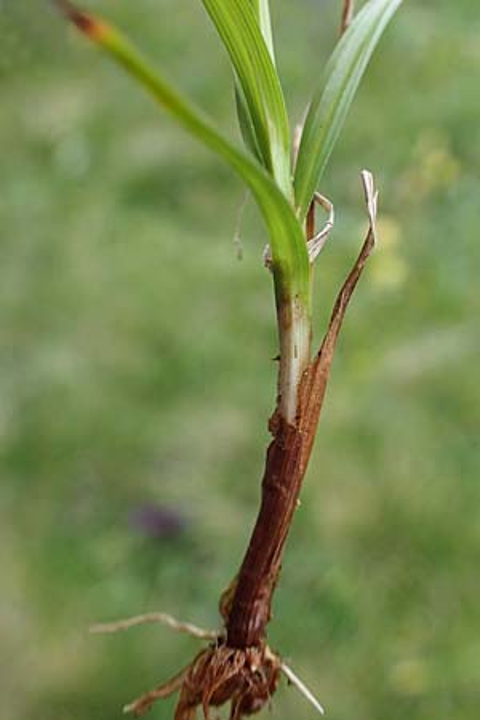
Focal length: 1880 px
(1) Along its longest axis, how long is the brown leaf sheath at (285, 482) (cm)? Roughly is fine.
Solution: 5 cm
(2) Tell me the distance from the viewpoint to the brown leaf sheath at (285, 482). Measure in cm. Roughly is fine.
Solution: 19 cm
